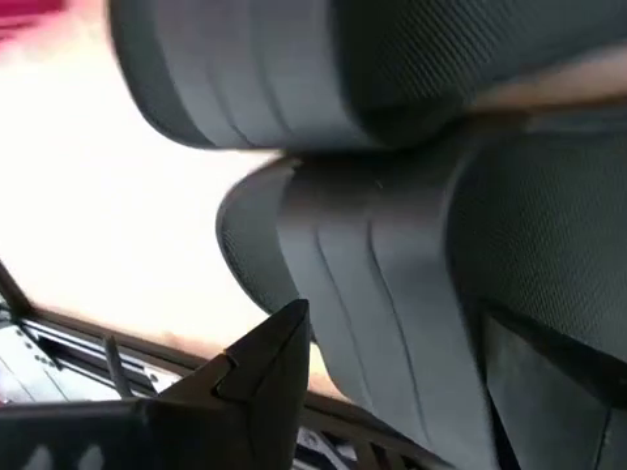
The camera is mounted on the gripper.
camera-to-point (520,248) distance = 4.5 inches
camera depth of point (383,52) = 3.9 inches
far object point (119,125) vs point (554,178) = point (119,125)
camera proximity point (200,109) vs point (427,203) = point (427,203)
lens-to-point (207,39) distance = 4.4 inches
